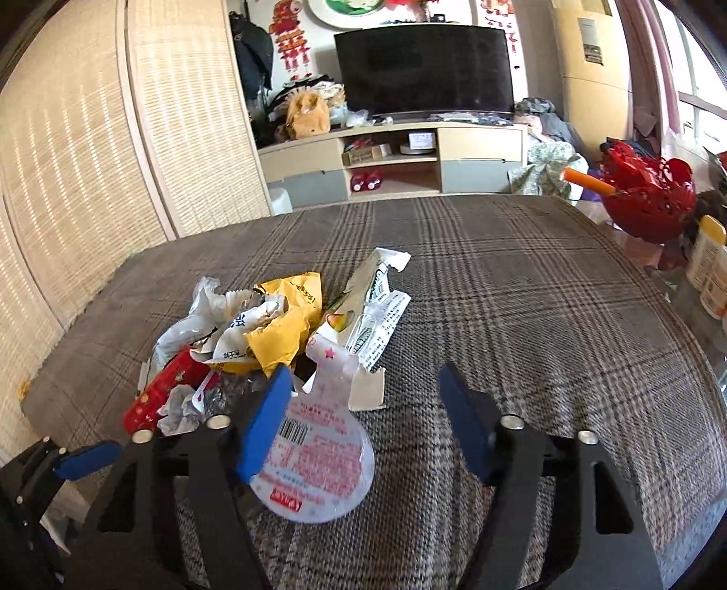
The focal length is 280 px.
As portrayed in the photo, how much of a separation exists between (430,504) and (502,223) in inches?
13.49

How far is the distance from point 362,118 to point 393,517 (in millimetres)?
1551

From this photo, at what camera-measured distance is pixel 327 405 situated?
0.132 m

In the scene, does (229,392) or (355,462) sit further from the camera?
(229,392)

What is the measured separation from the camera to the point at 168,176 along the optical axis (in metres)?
0.592

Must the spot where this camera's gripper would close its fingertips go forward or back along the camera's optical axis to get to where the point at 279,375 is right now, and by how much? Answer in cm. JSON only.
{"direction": "back", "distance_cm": 2.5}

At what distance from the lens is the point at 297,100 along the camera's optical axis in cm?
120.7

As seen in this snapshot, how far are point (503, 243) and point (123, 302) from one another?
0.578 meters

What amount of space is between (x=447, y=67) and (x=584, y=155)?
3.112 ft

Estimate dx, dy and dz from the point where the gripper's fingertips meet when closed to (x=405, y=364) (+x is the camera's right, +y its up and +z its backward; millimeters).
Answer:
(28, -9, -59)

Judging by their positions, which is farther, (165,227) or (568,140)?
(568,140)

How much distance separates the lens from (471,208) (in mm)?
383

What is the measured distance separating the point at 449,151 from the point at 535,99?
80.2cm

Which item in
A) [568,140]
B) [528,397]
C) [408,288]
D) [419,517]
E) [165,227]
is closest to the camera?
[419,517]

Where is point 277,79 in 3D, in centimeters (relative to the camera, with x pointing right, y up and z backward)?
(-57.1, 147.9, -138.9)

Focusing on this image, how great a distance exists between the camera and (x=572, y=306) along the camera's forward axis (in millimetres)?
197

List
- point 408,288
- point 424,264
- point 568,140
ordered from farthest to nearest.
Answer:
point 568,140
point 424,264
point 408,288

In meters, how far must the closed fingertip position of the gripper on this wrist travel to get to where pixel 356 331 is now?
0.046

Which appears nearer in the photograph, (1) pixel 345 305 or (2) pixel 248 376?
(2) pixel 248 376

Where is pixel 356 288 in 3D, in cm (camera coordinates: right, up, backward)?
(-0.5, 0.8, -21.0)

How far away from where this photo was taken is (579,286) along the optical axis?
0.215m

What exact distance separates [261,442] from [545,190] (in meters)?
1.504

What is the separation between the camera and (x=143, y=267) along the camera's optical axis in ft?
1.462

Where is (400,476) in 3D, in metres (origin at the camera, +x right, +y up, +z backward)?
(0.020, -0.095, -0.127)

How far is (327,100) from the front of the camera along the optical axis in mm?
1289

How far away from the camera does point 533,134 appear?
44.32 inches

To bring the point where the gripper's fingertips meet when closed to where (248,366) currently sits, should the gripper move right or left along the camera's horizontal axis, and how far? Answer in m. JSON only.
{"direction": "left", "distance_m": 0.067}
